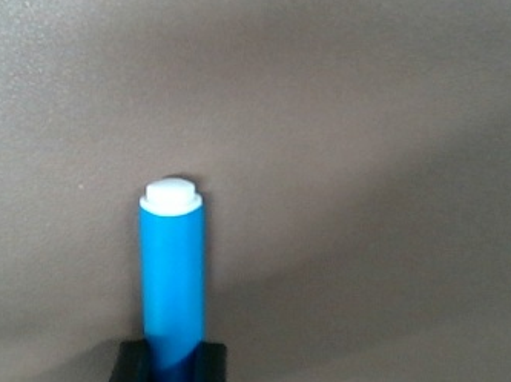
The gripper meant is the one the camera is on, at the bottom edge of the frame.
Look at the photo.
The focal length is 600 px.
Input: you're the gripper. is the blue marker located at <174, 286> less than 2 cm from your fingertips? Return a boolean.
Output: false
